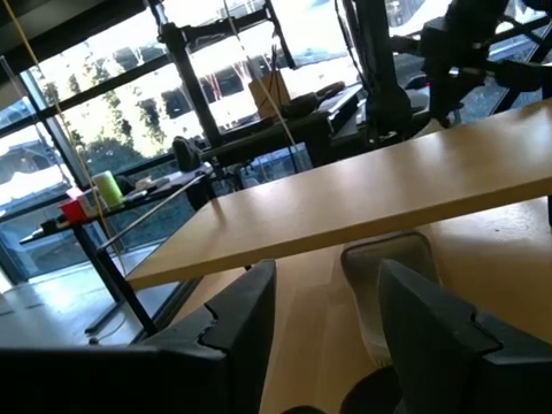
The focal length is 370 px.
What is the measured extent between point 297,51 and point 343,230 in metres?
0.875

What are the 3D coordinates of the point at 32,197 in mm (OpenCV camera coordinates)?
(-2293, -92, 3617)

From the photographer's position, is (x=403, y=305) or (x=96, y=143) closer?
(x=403, y=305)

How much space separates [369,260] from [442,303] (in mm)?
340

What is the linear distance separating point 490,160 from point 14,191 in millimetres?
4281

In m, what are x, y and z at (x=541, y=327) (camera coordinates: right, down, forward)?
(0.213, 0.097, 0.284)

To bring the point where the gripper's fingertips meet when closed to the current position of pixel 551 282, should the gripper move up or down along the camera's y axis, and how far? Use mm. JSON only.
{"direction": "down", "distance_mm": 49}

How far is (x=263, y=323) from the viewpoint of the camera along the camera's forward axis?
8.1 centimetres

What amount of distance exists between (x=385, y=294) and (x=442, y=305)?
0.023 meters

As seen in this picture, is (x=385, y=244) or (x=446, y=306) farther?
(x=385, y=244)

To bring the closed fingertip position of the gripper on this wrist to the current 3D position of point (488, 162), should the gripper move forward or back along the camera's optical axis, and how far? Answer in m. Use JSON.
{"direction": "forward", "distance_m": 0.162}

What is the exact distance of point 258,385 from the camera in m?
0.078

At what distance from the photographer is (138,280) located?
32.3 centimetres

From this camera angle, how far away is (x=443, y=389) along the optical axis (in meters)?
0.067

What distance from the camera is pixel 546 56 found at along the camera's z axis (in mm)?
603

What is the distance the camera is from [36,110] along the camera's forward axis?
10.963 feet

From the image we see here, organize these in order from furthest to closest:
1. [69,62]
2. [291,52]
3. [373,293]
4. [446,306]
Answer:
[69,62], [291,52], [373,293], [446,306]

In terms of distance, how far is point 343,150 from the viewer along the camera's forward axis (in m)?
1.034

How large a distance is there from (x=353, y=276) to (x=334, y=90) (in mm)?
943

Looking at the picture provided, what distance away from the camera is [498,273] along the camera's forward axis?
364 mm

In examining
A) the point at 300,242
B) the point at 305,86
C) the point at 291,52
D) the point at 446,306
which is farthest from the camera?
the point at 305,86

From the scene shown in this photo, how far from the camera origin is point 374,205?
0.268 m

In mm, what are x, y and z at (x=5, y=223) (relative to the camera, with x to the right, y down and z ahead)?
(-2675, 166, 3796)

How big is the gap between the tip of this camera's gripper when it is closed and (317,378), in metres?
0.258

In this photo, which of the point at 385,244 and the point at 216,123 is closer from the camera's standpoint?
the point at 385,244

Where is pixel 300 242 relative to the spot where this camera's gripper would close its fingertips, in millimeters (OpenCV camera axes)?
(2, 6, 164)

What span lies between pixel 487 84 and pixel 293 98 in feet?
2.571
